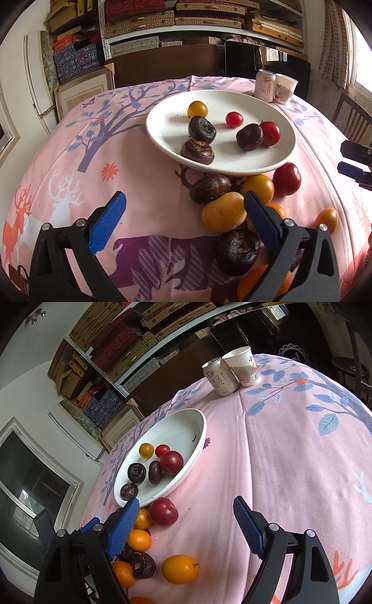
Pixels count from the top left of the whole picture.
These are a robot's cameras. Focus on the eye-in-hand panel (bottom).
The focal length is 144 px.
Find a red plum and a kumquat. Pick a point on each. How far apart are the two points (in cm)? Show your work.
Red plum: pixel (163, 513), depth ≈ 17.4 cm
Kumquat: pixel (180, 569), depth ≈ 11.2 cm
Difference across the image ≈ 4.5 cm
Depth difference = 17.4 - 11.2 = 6.2 cm
Total distance = sqrt(difference across the image^2 + depth difference^2) = sqrt(4.5^2 + 6.2^2) = 7.7 cm
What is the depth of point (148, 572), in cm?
13.9
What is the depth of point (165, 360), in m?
0.935
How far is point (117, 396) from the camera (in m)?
1.198
